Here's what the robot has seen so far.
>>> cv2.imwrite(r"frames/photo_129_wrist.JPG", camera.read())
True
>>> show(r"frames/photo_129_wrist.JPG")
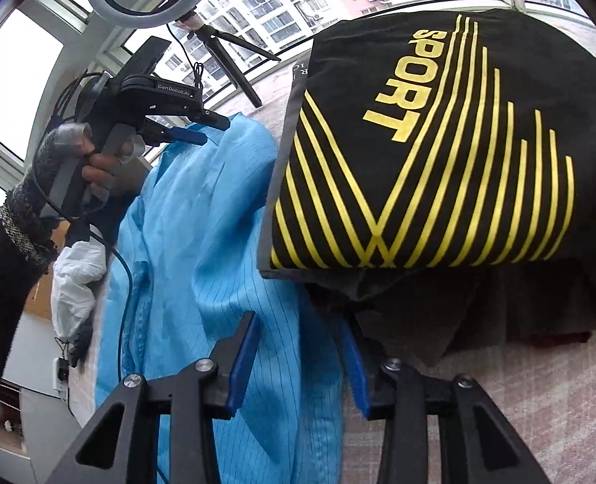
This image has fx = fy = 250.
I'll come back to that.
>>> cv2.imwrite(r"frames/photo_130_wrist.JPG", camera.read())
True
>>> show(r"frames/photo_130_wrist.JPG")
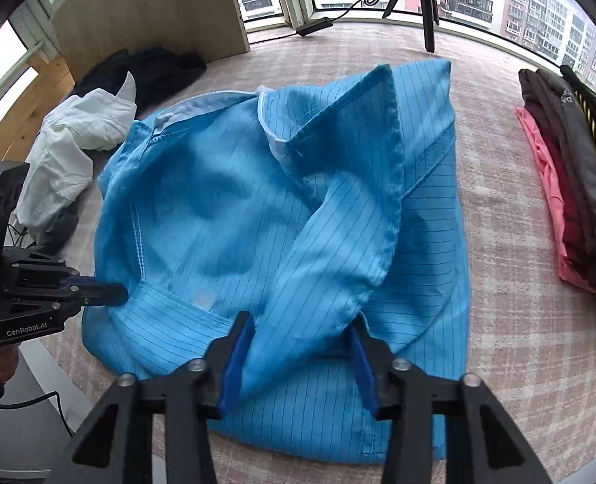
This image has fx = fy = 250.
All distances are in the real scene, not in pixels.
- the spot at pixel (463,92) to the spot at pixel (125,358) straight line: 44.8 centimetres.
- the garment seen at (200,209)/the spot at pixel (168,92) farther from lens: The spot at pixel (168,92).
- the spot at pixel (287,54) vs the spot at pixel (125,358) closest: The spot at pixel (125,358).
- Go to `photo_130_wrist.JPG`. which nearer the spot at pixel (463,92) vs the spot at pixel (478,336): The spot at pixel (478,336).
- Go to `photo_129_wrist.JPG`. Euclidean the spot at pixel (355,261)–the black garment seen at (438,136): 6.0 centimetres.
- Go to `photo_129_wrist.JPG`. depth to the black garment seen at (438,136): 8.0 centimetres.
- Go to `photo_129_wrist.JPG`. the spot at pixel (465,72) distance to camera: 8.4 centimetres.
